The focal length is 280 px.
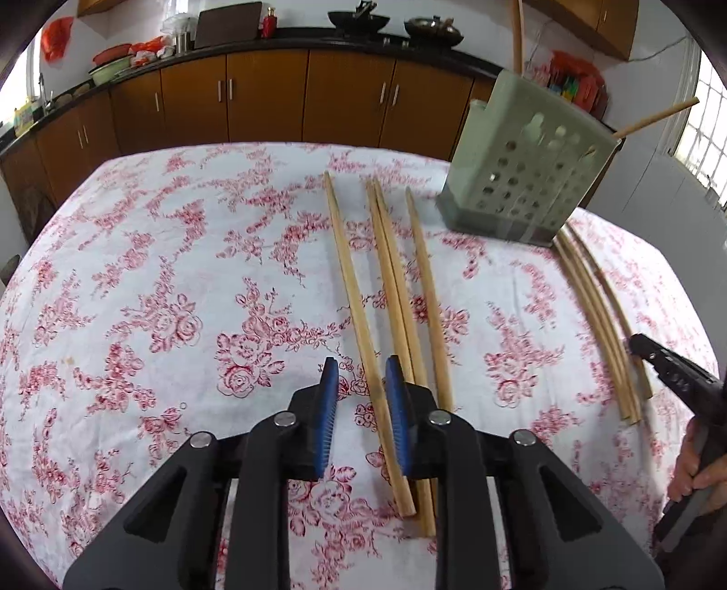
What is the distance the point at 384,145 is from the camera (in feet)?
4.05

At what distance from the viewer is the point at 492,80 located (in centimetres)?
92.2

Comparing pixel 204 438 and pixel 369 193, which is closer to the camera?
pixel 204 438

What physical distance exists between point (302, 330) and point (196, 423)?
7.5 centimetres

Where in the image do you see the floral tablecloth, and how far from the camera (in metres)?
(136, 272), 0.149 metres

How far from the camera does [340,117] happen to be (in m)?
1.11

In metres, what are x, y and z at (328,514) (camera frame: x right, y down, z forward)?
(-0.015, 0.093, 0.091)

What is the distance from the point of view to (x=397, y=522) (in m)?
0.09

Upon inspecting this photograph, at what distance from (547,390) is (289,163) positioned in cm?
29.4

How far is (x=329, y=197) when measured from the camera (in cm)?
22.4

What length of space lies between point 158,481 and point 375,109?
4.519ft

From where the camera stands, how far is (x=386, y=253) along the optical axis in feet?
0.61

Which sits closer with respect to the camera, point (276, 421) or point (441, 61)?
point (276, 421)

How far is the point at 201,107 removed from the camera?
95.5 centimetres

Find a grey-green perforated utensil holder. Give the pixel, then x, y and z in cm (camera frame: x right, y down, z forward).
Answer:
(527, 173), at (13.0, -9.6, 17.7)

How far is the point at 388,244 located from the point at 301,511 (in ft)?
0.55

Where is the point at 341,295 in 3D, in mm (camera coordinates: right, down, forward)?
(-12, 0, 165)

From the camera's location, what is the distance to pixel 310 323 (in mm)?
150

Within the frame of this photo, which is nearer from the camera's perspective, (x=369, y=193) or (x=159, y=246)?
(x=159, y=246)
